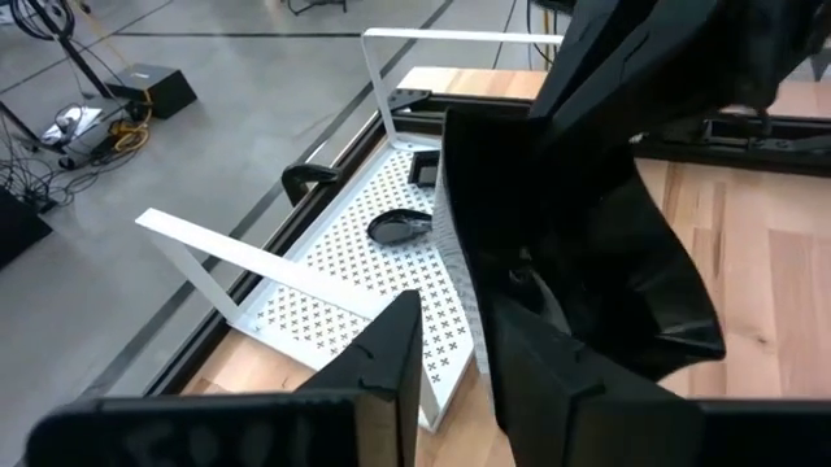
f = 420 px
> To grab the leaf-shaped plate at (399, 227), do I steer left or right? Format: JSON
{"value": "left"}
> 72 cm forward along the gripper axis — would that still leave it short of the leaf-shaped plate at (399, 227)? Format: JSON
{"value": false}
